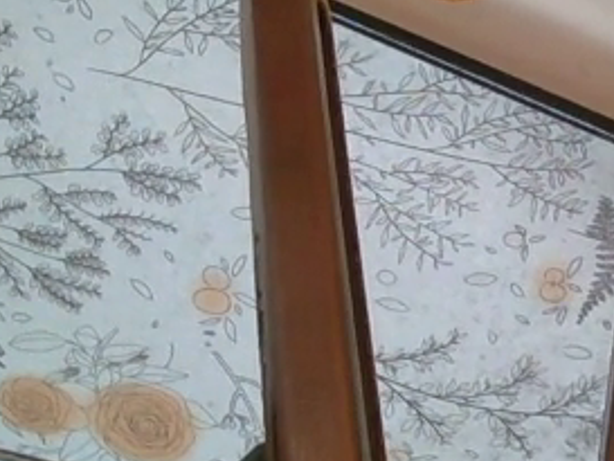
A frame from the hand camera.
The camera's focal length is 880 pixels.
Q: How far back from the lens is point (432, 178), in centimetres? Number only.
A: 27.6
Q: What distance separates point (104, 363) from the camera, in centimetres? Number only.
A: 33.7
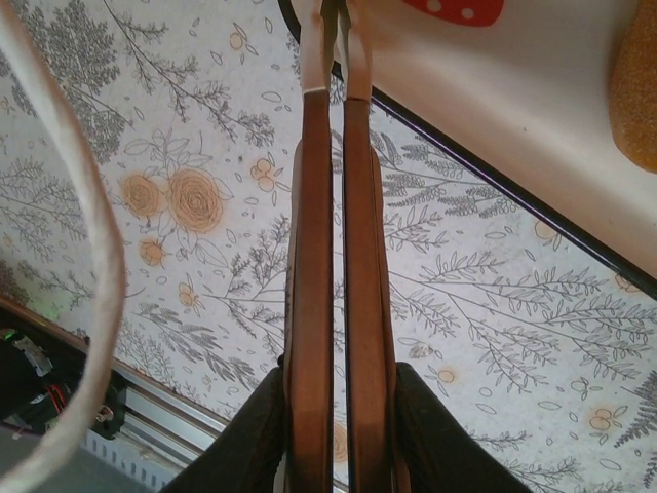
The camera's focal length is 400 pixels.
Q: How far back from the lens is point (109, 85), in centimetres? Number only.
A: 23.2
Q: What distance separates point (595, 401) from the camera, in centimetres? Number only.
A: 19.9
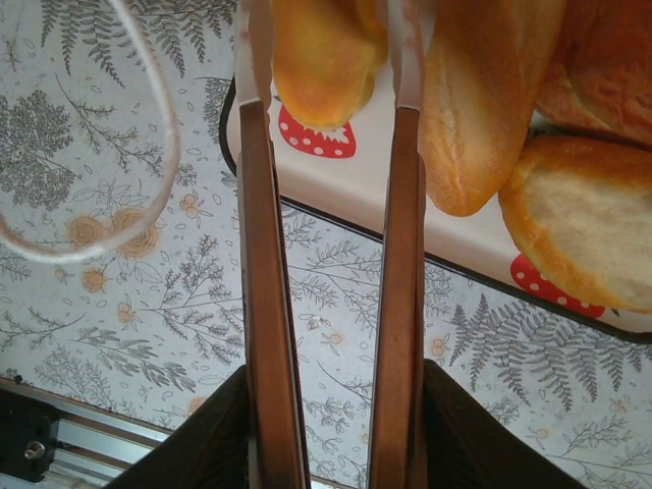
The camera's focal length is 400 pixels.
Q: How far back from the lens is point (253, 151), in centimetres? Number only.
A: 9.9
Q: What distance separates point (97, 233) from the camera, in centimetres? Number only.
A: 31.3
